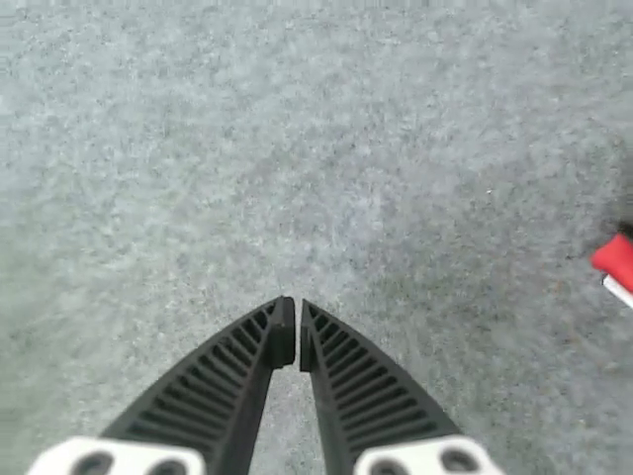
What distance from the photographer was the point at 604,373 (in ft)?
0.72

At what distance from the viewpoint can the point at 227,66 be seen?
322 millimetres

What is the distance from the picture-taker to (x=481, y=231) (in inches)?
10.06

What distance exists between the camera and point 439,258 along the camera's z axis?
0.25 m

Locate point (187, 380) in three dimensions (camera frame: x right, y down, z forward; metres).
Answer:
(-0.029, 0.030, 0.094)

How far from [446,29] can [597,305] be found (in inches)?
8.26

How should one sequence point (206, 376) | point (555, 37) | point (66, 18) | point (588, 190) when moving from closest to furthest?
point (206, 376) < point (588, 190) < point (555, 37) < point (66, 18)

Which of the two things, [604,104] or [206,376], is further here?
[604,104]

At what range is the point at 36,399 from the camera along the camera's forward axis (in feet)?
0.78

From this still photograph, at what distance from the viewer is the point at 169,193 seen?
28.4 cm

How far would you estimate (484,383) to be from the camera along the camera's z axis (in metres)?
0.22

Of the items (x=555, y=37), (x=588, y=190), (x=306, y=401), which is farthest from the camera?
(x=555, y=37)

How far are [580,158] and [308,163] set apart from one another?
0.16m

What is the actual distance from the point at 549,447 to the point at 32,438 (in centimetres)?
25.8

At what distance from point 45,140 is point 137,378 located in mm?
185

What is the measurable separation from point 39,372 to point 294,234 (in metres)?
0.16

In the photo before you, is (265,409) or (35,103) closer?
(265,409)

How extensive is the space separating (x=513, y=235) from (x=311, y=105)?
0.504 ft

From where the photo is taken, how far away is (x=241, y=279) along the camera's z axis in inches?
10.10

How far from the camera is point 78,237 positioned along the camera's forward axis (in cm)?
27.6

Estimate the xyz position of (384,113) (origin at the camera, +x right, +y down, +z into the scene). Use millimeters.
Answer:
(38, -82, 293)

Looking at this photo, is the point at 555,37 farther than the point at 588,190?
Yes

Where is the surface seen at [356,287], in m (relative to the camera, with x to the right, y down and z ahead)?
(0.017, 0.028, 0.249)
